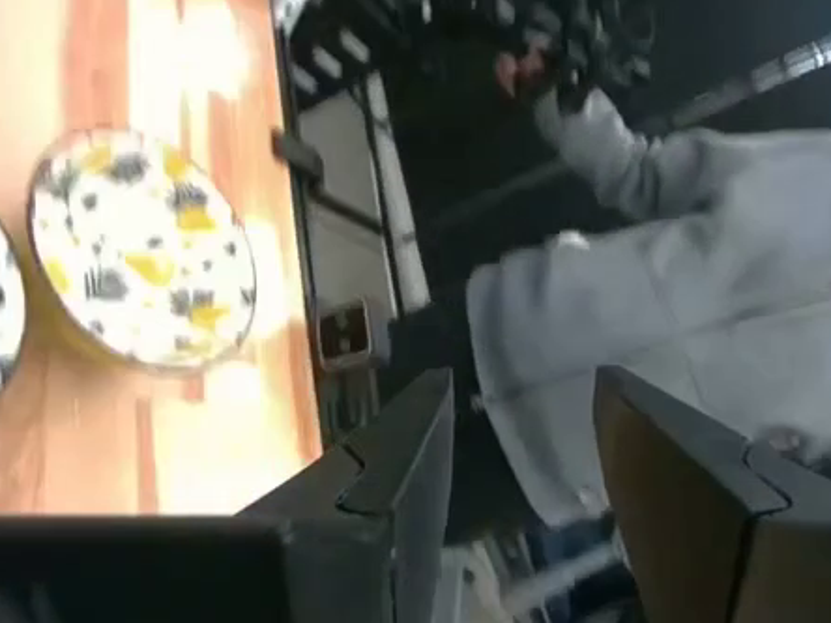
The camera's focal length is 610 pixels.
Query: Work out how far the gripper fingertips are from the top patterned bowl at 135,227.
Result: The distance from the fingertips to the top patterned bowl at 135,227 is 29.7 centimetres.
